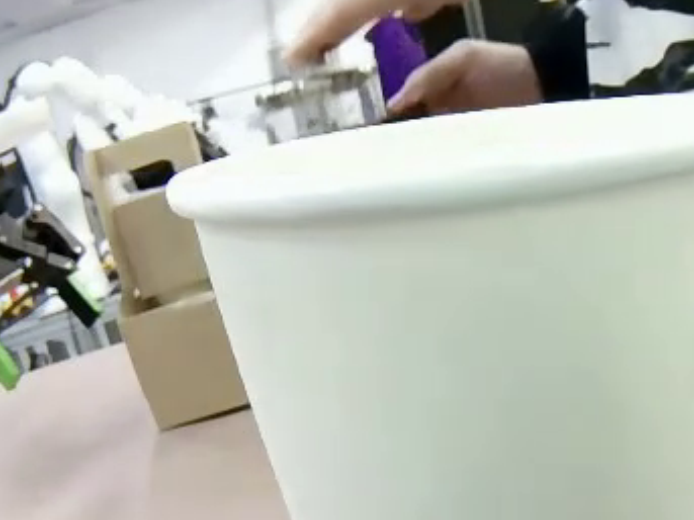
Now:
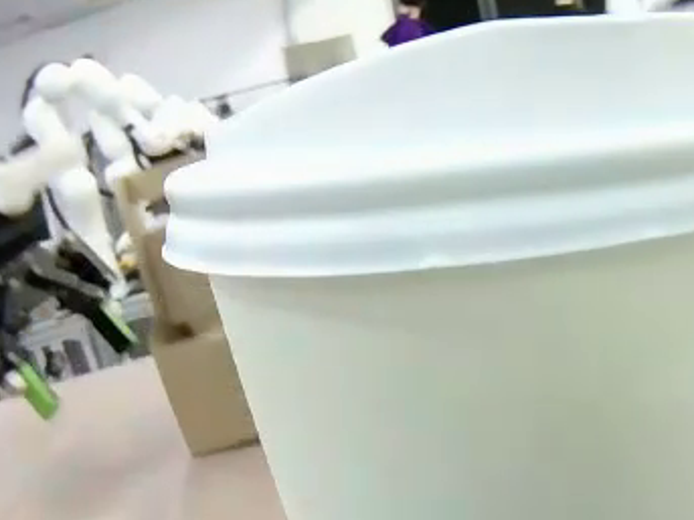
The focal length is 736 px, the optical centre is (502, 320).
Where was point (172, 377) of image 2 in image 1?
[138, 346]
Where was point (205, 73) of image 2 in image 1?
[189, 76]
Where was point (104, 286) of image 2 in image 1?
[72, 258]
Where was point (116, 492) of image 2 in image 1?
[83, 469]
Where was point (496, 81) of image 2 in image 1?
out of view
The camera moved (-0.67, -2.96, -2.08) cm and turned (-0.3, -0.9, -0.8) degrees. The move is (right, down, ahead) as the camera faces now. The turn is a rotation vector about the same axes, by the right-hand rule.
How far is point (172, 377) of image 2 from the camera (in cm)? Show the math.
In image 1: (138, 346)
Lens distortion: too large to triangulate
Depth ≈ 52.2 cm
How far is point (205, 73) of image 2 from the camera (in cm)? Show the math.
In image 1: (189, 76)
Lens distortion: too large to triangulate
Depth ≈ 566.9 cm
